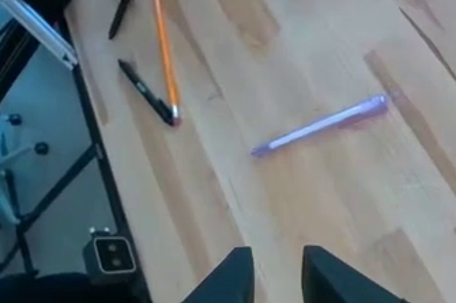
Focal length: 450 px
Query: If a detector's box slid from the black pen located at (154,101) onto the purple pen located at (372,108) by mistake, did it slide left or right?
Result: right
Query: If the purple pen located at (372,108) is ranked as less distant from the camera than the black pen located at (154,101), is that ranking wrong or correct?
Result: correct
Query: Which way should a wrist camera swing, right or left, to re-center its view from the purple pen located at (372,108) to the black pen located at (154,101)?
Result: left
